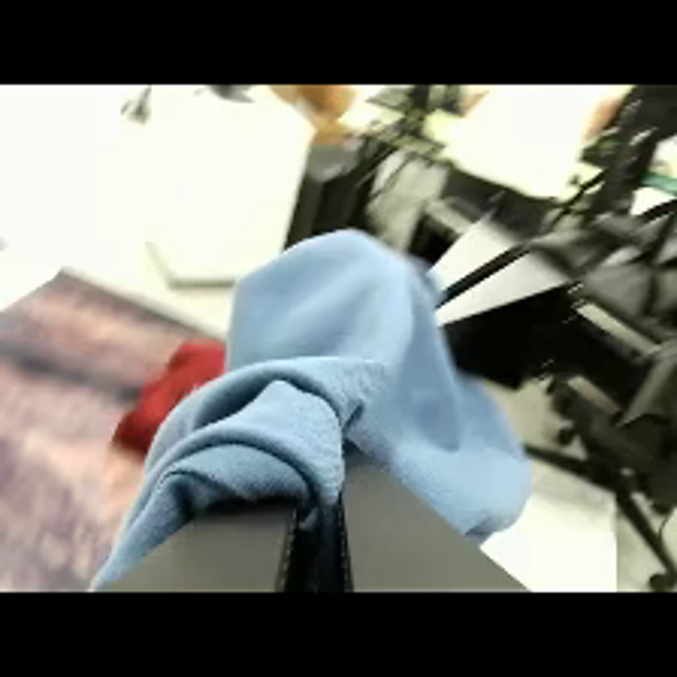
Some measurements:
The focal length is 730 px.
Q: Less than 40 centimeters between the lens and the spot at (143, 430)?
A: No.
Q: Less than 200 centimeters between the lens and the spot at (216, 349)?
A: Yes.
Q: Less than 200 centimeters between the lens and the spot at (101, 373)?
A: Yes.
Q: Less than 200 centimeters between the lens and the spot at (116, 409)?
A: Yes.
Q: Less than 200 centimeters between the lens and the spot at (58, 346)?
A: Yes.
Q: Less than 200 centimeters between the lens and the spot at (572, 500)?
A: Yes.
